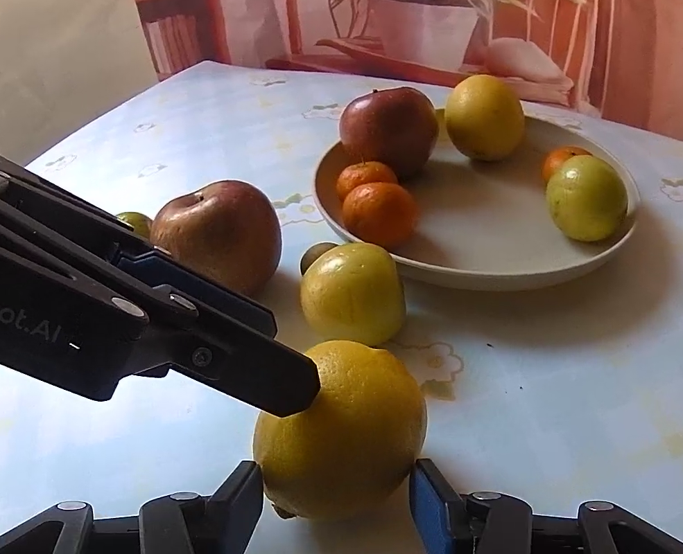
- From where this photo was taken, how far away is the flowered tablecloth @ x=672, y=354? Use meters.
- It's 0.212m away.
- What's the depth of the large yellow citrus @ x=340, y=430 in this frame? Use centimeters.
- It's 13.1cm away.
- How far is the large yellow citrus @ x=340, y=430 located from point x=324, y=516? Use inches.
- They're about 1.1in apart.
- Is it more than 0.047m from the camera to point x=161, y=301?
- yep
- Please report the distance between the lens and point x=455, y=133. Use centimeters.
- The camera is 33.5cm from point x=455, y=133.
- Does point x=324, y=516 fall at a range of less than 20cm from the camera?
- yep
